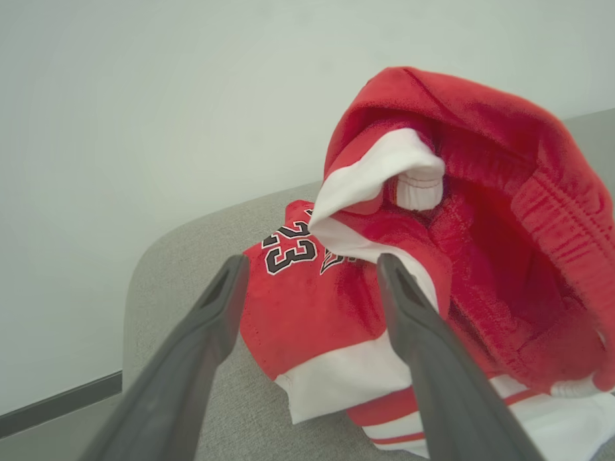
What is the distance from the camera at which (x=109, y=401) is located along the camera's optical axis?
0.593 m

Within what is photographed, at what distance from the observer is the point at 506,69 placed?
508mm

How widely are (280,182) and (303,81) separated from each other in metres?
0.144

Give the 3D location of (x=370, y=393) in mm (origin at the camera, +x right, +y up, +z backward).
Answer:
(27, -71, -135)

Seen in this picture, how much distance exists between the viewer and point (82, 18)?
1.131 ft

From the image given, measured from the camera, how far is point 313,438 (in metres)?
0.169

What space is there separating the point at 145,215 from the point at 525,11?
0.598 metres

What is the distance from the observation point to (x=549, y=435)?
5.09 inches

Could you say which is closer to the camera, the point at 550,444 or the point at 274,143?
the point at 550,444

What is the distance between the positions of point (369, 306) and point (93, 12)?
0.404m

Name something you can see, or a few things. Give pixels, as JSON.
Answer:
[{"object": "clothing", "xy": [497, 257]}]

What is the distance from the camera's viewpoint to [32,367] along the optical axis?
1.757 ft

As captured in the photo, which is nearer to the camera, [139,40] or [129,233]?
[139,40]

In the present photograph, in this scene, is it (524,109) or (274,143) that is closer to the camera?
(524,109)

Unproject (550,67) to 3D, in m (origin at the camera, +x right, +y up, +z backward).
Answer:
(0.377, 0.254, -0.498)

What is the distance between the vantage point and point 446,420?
0.194 ft

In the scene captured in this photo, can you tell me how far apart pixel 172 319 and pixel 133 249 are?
0.890 ft

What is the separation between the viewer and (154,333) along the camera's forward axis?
0.876 feet
